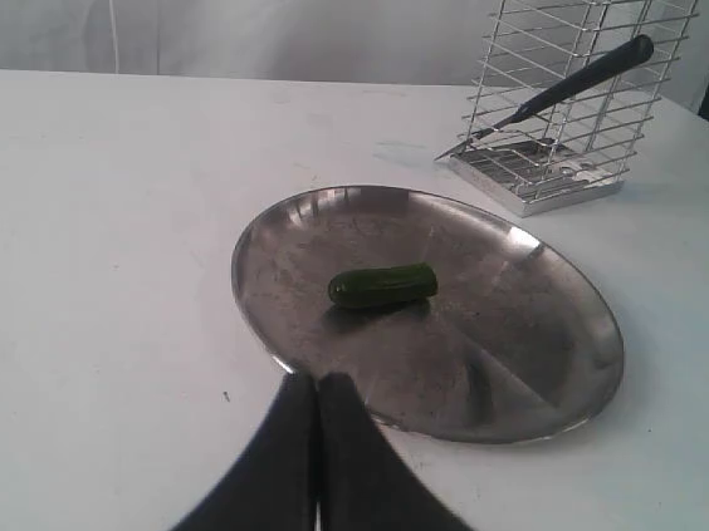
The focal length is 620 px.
Query: How far forward, along the gripper's axis, is the plate seen at [509, 357] from the tips of the jaws? Report lengths in centimeters. Just the number.
Result: 24.0
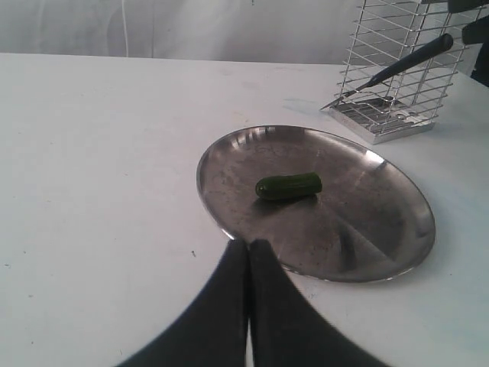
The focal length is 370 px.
Query: How far forward, along the gripper's axis, is the plate seen at [365, 229] from the tips of the jaws? Report lengths in centimeters. Just the number.
Result: 24.0
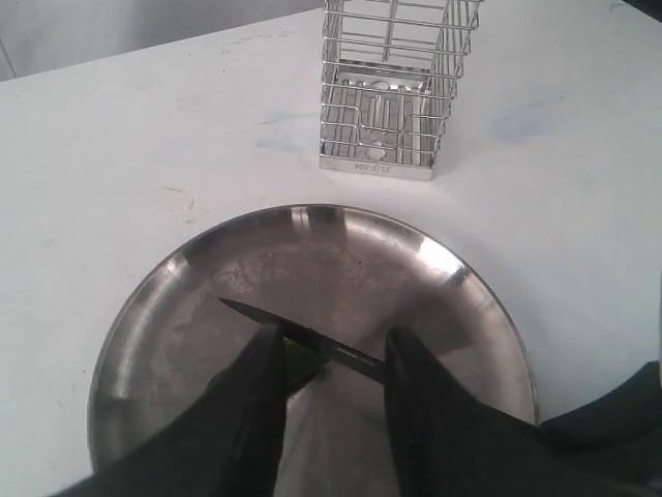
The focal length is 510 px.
Query: How far forward, along the gripper's axis, is the plate seen at [345, 271] from the tips of the jaws? Report lengths in centimeters. Just the number.
Result: 23.4
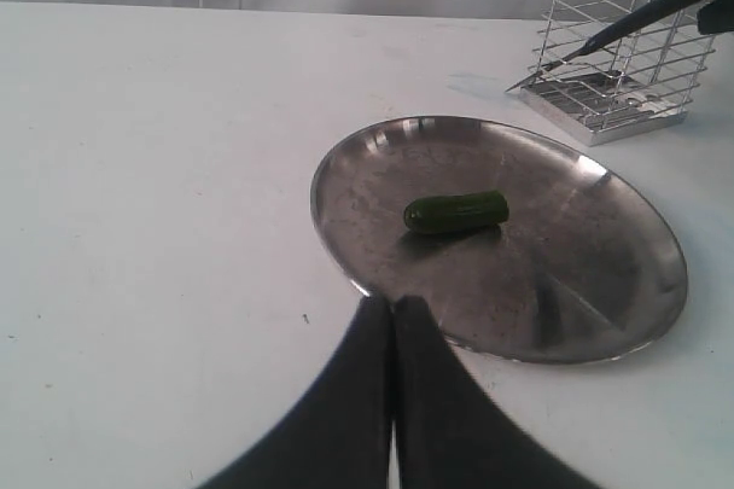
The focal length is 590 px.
Query: How far forward, along the gripper's axis, is the plate seen at [577, 280] from the tips of the jaws? Report lengths in centimeters. Just the number.
Result: 24.0
